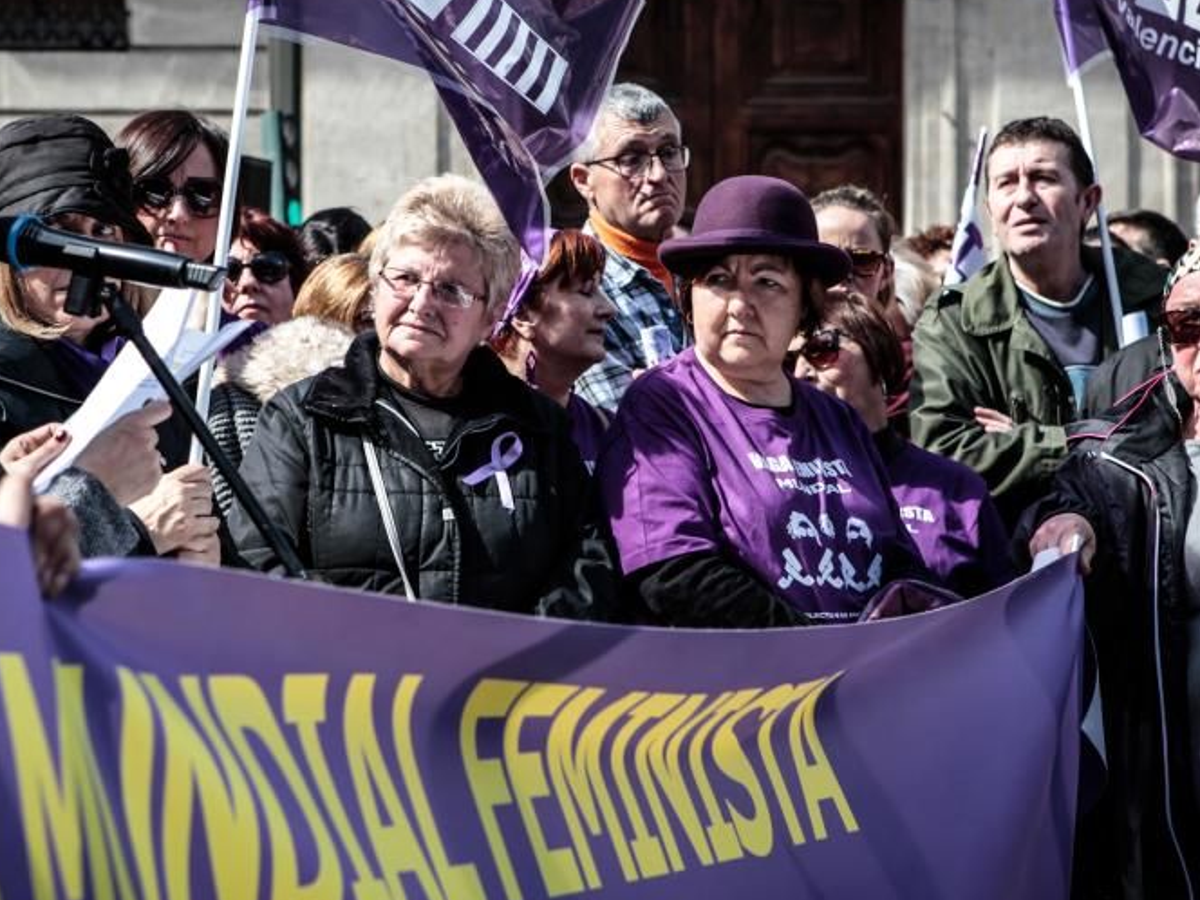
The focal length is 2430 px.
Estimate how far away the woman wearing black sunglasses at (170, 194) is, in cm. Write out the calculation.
Opposite edges: (174, 109), (175, 253)
Actual span ≈ 34.3 cm
Apparent span = √((175 - 174)² + (253 - 109)²) = 144 px
Distance from the camera = focal length × actual span / apparent span = 2430 × 34.3 / 144 = 578.8 cm
